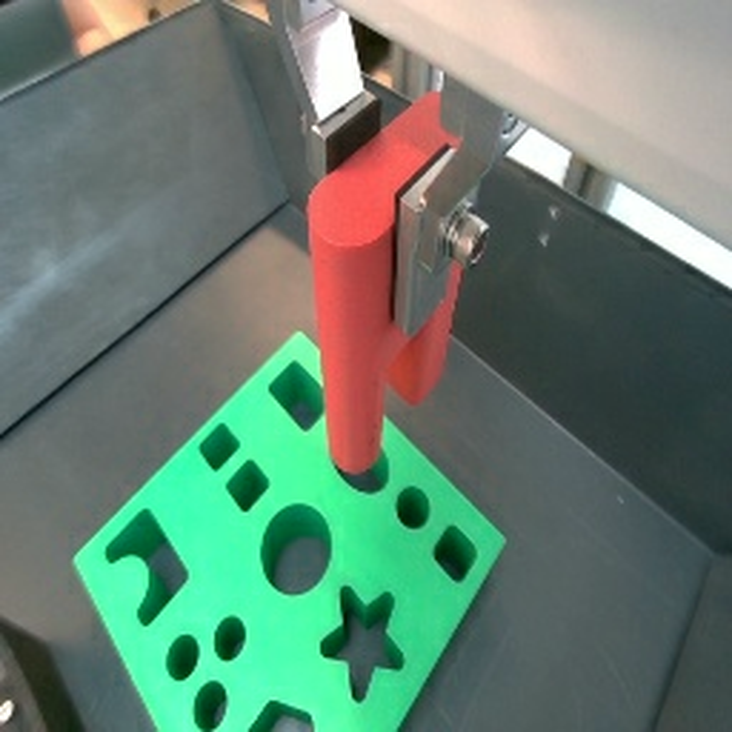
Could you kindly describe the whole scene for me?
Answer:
A metal gripper is holding a red piece with a rounded end above a green board inside a dark grey bin. The board has cut-out holes in various shapes, including circles, rounded squares and a star. The lower end of the red piece is at one of the holes.
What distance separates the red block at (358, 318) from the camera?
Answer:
12.8 centimetres
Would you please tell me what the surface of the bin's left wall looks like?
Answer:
It is dark grey with paler, cloudy smudges across it.
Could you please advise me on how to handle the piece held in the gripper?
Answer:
Keep a steady grip on its flat sides and keep it upright, lowering it gently so it doesn't knock against the board below.
